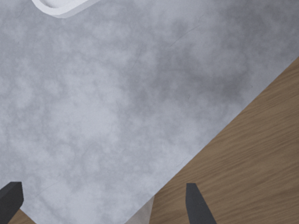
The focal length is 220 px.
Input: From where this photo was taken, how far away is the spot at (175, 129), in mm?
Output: I'd estimate 219mm.
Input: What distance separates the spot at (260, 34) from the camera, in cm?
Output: That's 19.2cm.
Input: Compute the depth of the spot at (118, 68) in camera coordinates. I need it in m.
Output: Depth: 0.216m.
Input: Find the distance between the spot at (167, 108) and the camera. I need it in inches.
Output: That's 8.5in.
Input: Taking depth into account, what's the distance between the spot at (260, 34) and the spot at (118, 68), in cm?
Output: They're about 13.5cm apart.
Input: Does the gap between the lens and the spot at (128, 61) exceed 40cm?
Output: No
